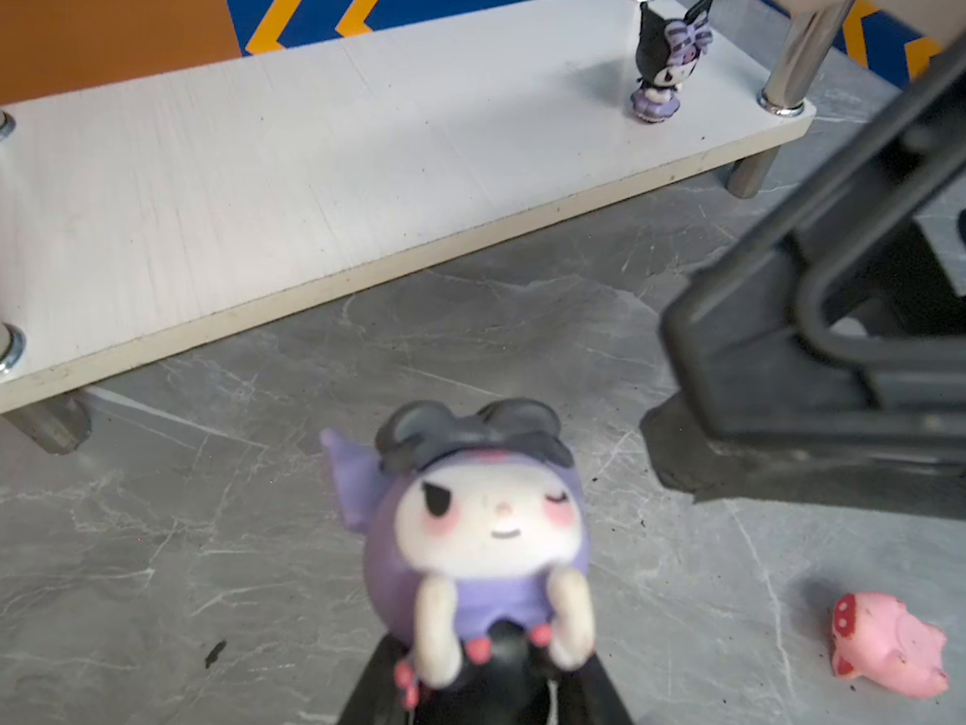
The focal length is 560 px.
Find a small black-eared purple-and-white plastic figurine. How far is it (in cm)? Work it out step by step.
Location: (462, 493)
Endpoints: (385, 624), (585, 570)
Span in the image = √((585 - 385)² + (624 - 570)²) = 207 px
Physical span ≈ 3.0 cm
Depth = focal length · physical span / span in the image = 560 · 3.0 / 207 = 8.1 cm
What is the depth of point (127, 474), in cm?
27.8
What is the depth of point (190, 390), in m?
0.31
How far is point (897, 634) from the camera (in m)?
0.23
